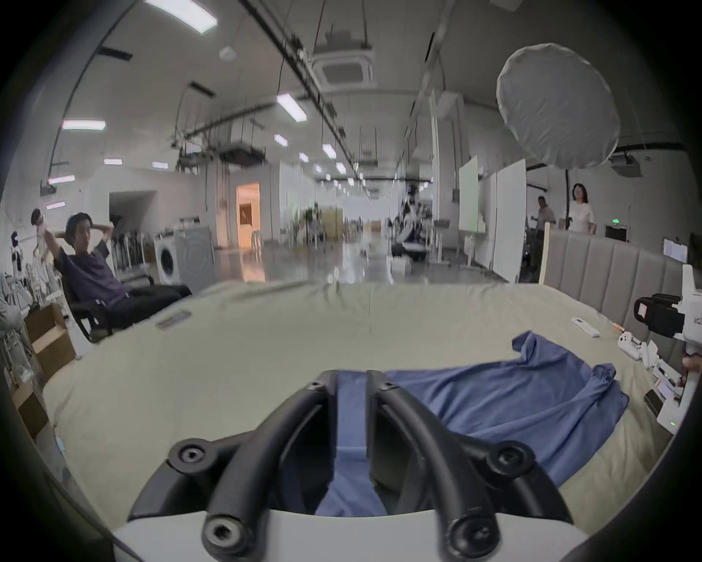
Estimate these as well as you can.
Question: i need the depth for the point at column 347, row 236
Reply in plain English.
Answer: 6.91 m, roughly.

Question: i need the depth for the point at column 488, row 247
Reply in plain English.
Answer: 3.25 m, roughly.

Question: i need the depth for the point at column 406, row 367
Reply in plain English.
Answer: 0.41 m, roughly.

Question: i need the depth for the point at column 413, row 169
Reply in plain English.
Answer: 6.48 m, roughly.

Question: i need the depth for the point at column 205, row 243
Reply in plain English.
Answer: 2.15 m, roughly.

Question: i need the depth for the point at column 332, row 312
Reply in plain English.
Answer: 0.69 m, roughly.

Question: Camera-to-point at column 357, row 384 range? Reply in plain English.
Answer: Roughly 0.36 m.

